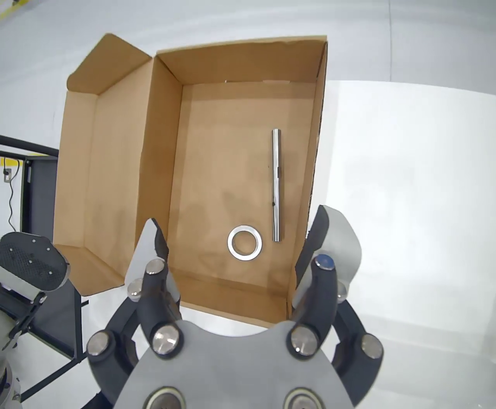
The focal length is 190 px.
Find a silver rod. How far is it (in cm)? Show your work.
Position in the image: (276, 132)
Endpoints: (276, 128), (276, 241)
Apparent size = 241 − 128 = 113 px
True size ≈ 15.7 cm
Depth = focal length × true size ÷ apparent size = 190 × 15.7 ÷ 113 = 26.4 cm
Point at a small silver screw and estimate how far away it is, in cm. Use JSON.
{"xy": [166, 338], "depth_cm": 5.6}
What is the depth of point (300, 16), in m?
0.815
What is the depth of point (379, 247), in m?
0.239
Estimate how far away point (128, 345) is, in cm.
7.5
